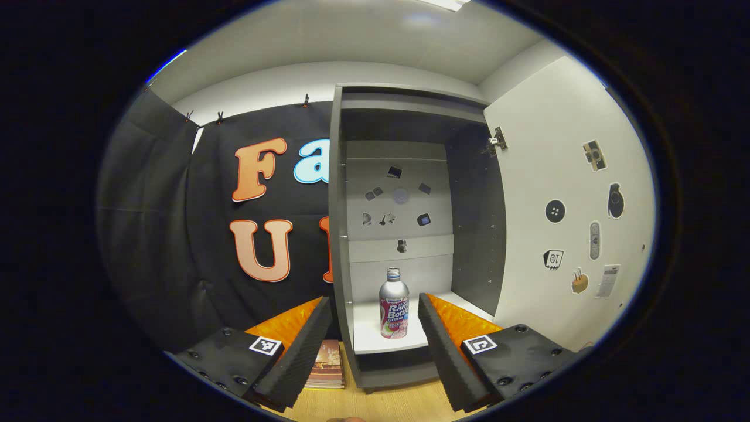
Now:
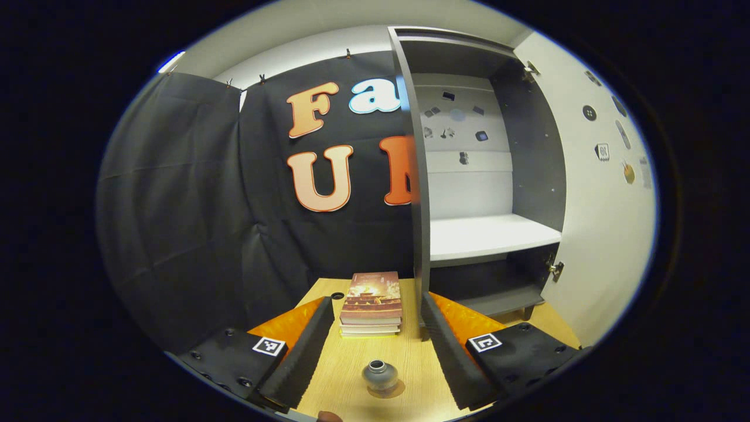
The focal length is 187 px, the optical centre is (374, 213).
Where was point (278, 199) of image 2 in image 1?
[222, 260]
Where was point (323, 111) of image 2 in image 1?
[267, 175]
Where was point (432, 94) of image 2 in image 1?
[377, 170]
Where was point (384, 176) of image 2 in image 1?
[322, 255]
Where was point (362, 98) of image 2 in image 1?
[308, 164]
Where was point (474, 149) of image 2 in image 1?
[414, 236]
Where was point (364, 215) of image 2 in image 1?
[304, 289]
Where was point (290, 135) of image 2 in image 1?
[234, 198]
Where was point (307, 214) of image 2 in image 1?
[250, 280]
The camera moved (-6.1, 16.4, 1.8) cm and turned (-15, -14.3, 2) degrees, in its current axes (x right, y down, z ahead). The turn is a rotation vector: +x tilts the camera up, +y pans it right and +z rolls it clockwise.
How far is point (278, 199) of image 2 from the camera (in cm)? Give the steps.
Same point in image 1: (222, 260)
Lens distortion: too large to triangulate
Estimated depth ≈ 86.7 cm
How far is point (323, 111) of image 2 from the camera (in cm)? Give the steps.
Same point in image 1: (267, 175)
Lens distortion: too large to triangulate
Estimated depth ≈ 73.1 cm
